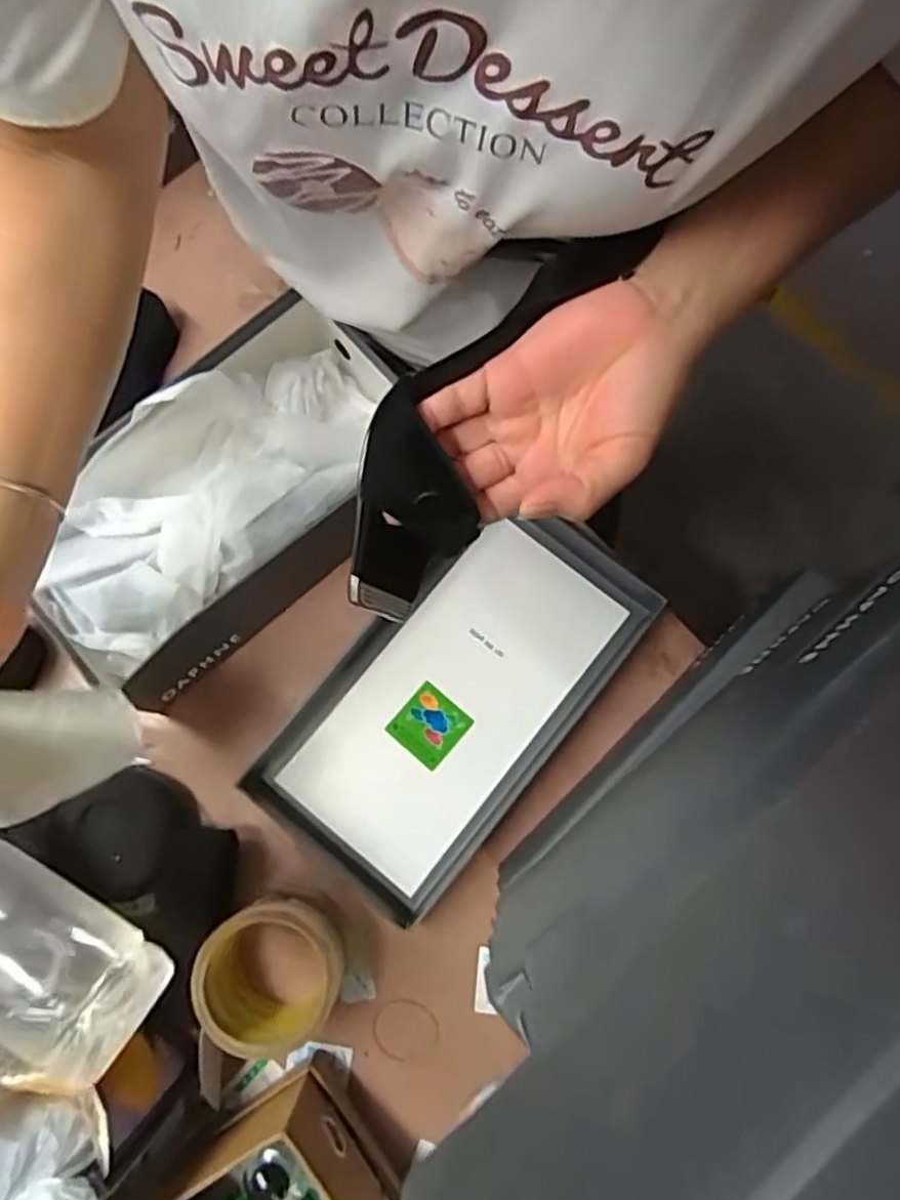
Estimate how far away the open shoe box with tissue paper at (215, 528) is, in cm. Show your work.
Endpoints: (55, 646), (385, 363)
Physical size ≈ 32.2 cm
Size in the image = √((385 − 55)² + (646 − 363)²) = 435 px
Focal length ≈ 730 px
Distance from the camera = focal length × physical size ÷ size in the image = 730 × 32.2 ÷ 435 = 54.0 cm
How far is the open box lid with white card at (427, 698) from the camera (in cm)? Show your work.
Endpoints: (593, 537), (329, 855)
Physical size ≈ 31.1 cm
Size in the image = √((593 − 329)² + (855 − 537)²) = 413 px
Distance from the camera = focal length × physical size ÷ size in the image = 730 × 31.1 ÷ 413 = 55.0 cm
